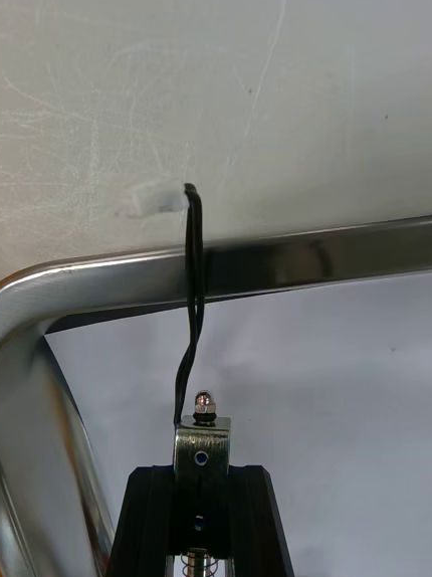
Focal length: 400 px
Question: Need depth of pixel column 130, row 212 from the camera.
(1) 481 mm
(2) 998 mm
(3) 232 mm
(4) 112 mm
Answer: (4) 112 mm

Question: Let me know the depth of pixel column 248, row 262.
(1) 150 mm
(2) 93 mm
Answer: (2) 93 mm

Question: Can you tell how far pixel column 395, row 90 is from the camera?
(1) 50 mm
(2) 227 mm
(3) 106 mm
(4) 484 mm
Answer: (3) 106 mm

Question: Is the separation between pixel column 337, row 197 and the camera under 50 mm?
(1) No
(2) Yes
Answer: (1) No

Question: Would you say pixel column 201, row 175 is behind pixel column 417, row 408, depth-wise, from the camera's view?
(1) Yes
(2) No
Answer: (2) No

